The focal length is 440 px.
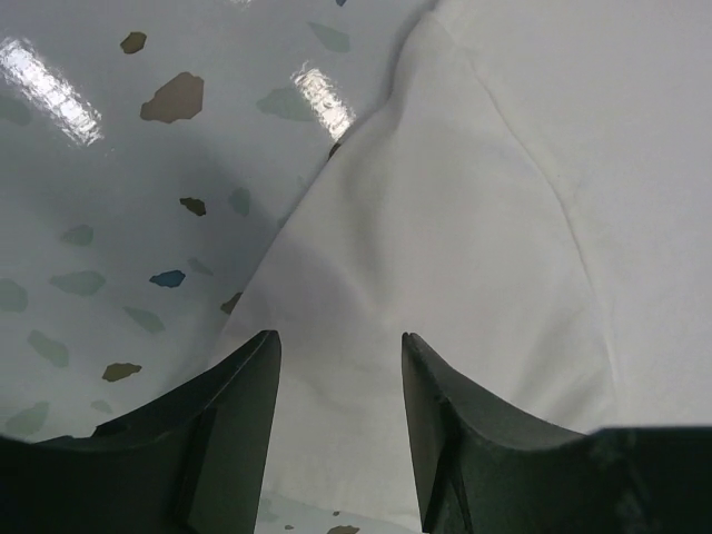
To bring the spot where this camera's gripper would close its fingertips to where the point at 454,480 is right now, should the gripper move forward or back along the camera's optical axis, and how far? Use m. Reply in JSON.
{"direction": "back", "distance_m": 0.076}

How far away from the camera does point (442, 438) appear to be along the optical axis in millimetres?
82

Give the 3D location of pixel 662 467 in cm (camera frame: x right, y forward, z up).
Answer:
(2.2, 3.2, -1.5)

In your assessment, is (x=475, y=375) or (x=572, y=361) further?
(x=572, y=361)

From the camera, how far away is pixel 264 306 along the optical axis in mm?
167

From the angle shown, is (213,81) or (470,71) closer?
(213,81)

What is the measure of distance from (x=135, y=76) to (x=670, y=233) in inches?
9.97

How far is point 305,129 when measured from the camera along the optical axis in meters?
0.15

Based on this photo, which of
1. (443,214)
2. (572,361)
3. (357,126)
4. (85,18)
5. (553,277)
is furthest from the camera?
(572,361)

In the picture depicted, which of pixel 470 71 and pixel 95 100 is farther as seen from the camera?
pixel 470 71

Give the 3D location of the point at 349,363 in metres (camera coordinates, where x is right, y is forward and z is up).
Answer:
(-0.006, 0.190, -0.041)

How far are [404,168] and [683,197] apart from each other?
0.522 feet

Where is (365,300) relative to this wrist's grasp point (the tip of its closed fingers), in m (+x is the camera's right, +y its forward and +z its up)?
(0.009, 0.032, 0.012)

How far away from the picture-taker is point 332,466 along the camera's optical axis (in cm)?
21.1

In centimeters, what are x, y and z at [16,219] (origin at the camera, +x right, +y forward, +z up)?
(-10.4, 12.9, 1.5)

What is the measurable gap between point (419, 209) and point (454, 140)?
0.096 ft

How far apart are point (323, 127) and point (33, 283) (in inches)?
4.19

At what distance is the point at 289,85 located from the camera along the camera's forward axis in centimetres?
13.9

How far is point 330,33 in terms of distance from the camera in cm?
13.8

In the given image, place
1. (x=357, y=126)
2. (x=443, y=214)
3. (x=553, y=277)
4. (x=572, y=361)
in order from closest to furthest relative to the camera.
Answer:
(x=357, y=126)
(x=443, y=214)
(x=553, y=277)
(x=572, y=361)

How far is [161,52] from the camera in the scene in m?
0.12

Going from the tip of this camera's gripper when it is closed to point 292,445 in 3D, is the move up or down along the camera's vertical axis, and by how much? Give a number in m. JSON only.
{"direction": "down", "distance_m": 0.056}

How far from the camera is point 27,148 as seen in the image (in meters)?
0.12

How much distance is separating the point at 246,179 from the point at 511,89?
0.346ft

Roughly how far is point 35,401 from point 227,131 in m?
0.12

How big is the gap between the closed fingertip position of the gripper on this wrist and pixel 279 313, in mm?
34

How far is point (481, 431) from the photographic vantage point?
0.232 feet
